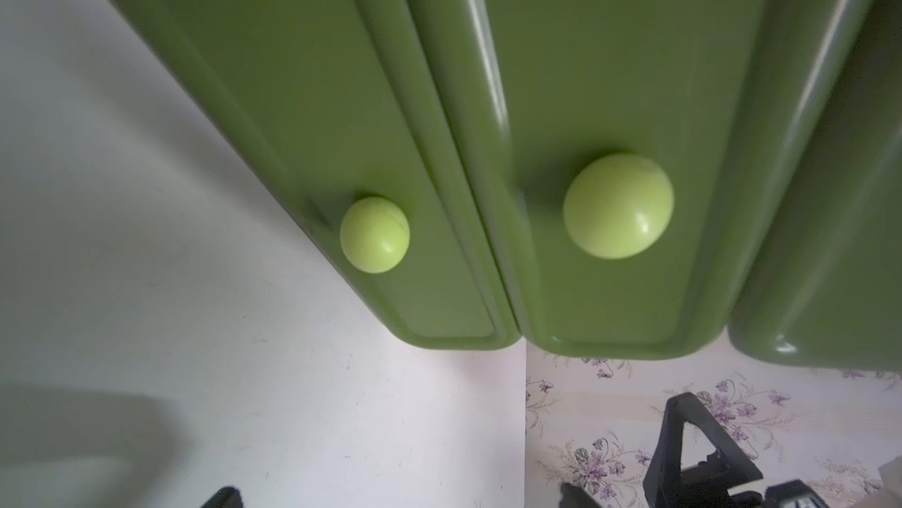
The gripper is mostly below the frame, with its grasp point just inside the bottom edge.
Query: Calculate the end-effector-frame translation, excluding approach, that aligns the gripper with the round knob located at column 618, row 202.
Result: 5.0 centimeters to the right and 6.9 centimeters up in the gripper's frame.
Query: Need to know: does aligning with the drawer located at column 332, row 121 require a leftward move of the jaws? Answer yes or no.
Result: yes
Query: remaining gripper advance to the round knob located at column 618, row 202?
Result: 2.4 centimeters from the fingertips.
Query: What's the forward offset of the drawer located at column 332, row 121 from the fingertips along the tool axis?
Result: Close to 4.7 centimeters.
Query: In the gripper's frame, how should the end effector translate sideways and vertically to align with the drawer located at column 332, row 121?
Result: To line the gripper up with the drawer located at column 332, row 121 in its own frame, it should move 2.1 centimeters to the left and 8.4 centimeters up.
